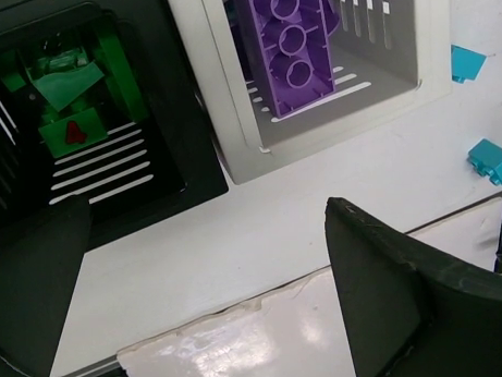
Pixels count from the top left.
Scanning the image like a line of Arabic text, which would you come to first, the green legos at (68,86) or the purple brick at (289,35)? the purple brick
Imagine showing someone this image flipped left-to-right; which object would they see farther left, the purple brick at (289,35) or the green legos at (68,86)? the purple brick
